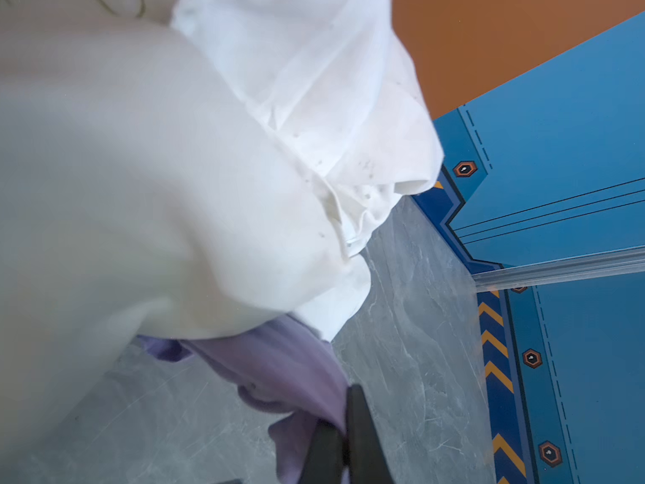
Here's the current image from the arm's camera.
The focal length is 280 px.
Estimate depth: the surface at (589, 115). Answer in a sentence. The surface at (589, 115) lies at roughly 41.4cm from the camera.
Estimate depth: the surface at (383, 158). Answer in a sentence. The surface at (383, 158) lies at roughly 11.9cm from the camera.
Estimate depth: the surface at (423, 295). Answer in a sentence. The surface at (423, 295) lies at roughly 53.1cm from the camera.
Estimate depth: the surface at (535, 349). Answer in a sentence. The surface at (535, 349) lies at roughly 71.4cm from the camera.
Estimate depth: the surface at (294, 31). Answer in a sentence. The surface at (294, 31) lies at roughly 7.8cm from the camera.
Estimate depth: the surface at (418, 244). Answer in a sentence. The surface at (418, 244) lies at roughly 56.1cm from the camera.
